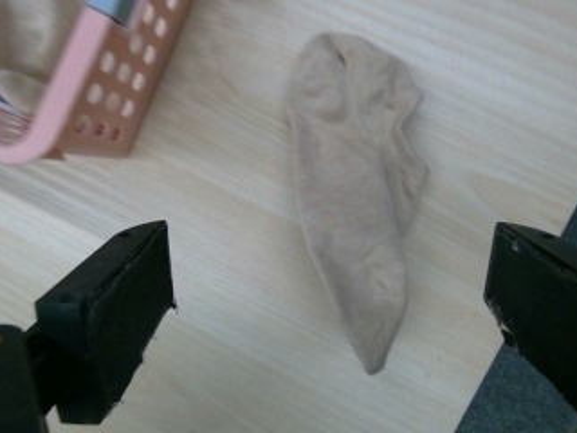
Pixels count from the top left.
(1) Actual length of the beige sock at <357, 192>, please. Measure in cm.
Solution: roughly 18.0 cm
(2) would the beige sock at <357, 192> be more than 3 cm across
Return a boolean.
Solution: true
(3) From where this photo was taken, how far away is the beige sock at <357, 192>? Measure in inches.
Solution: roughly 8.4 in
